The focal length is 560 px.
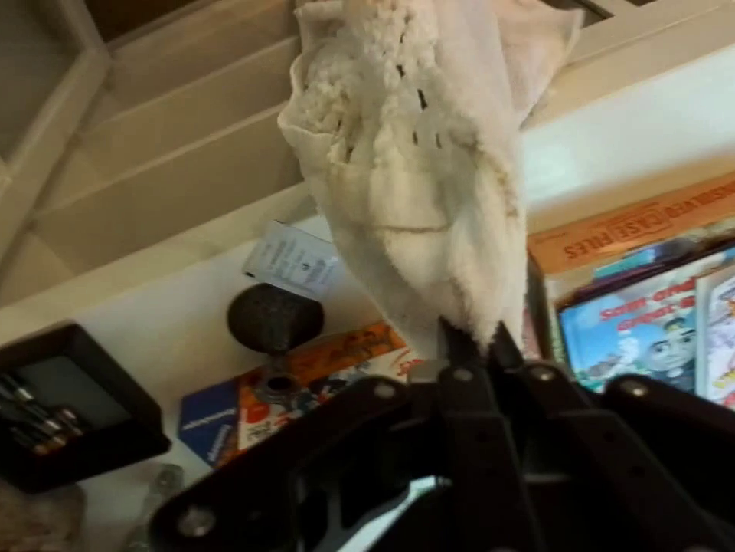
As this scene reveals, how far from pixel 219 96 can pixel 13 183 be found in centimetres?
39.0

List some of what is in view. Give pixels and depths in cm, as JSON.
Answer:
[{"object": "black tray", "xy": [121, 398], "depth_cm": 53.5}]

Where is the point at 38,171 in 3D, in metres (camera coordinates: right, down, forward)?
(-0.508, -0.162, 0.875)

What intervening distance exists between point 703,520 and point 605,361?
485 millimetres

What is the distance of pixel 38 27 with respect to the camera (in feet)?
3.722

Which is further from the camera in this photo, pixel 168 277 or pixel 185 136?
pixel 185 136

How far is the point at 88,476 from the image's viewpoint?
1.907ft

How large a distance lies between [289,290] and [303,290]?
0.045ft

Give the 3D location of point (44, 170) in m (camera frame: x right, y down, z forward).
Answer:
(-0.511, -0.167, 0.896)

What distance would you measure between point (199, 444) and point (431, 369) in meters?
0.489

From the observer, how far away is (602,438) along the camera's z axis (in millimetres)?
96

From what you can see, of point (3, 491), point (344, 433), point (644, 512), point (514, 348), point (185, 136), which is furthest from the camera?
point (185, 136)

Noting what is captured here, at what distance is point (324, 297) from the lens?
0.548 metres

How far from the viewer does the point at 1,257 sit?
74.9 cm

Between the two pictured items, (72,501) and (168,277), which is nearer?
(168,277)

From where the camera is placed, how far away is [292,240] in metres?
0.498

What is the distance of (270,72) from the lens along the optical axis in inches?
40.84

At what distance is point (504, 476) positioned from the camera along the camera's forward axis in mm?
88
